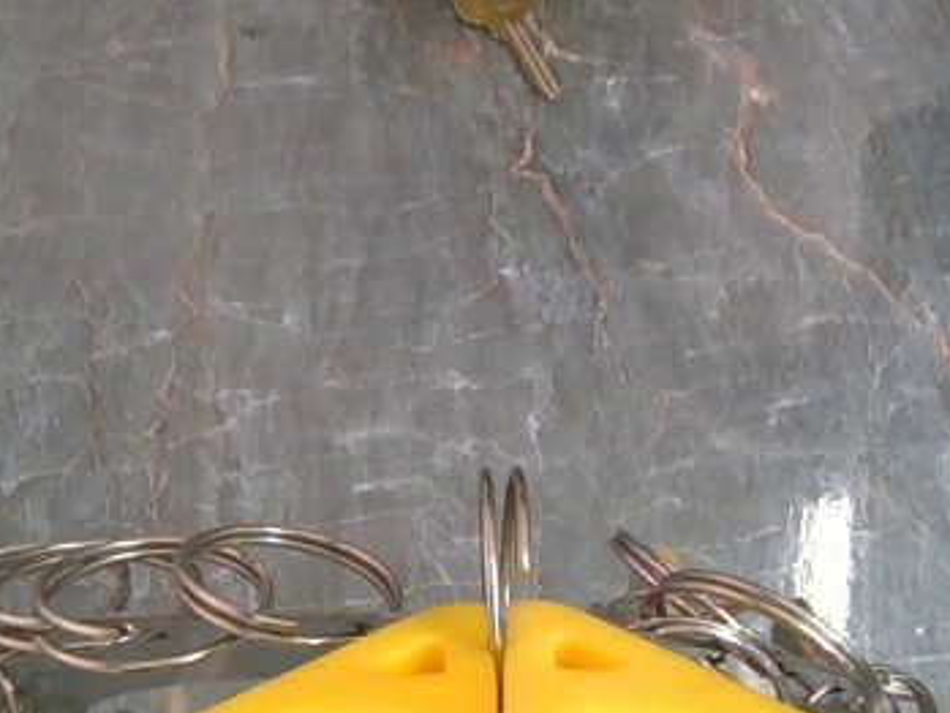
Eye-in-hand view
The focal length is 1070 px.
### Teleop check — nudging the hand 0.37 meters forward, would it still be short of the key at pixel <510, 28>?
No.

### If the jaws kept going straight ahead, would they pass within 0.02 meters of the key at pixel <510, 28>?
Yes.

